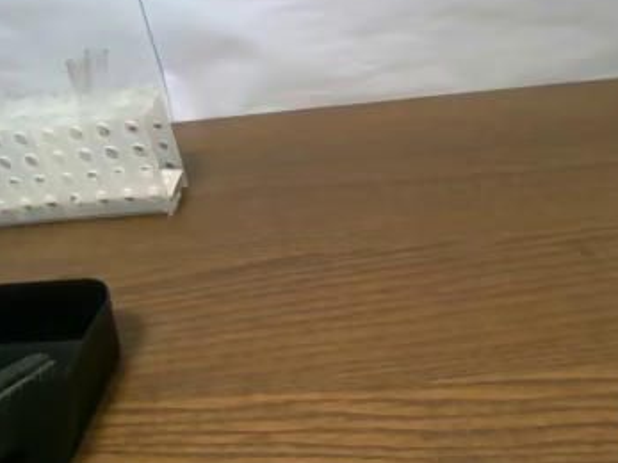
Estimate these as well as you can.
So how far away from us is the spot at pixel [88, 369] in this picture? 0.326 m
What's the camera depth reading for the spot at pixel [285, 275]? 0.401 m
The spot at pixel [394, 170]: more than 0.3 m from the lens or not? (Y/N) Y
which is nearer, the spot at pixel [16, 68] or the spot at pixel [234, 357] The spot at pixel [234, 357]
Has the spot at pixel [599, 41] got more than 0.3 m of space between it and the camera? (Y/N) Y
Tell me the distance between the spot at pixel [88, 369] and the spot at pixel [599, 41]. 0.544 m
Find out if the spot at pixel [203, 13] is farther than 0.3 m from the camera
(Y/N) Y
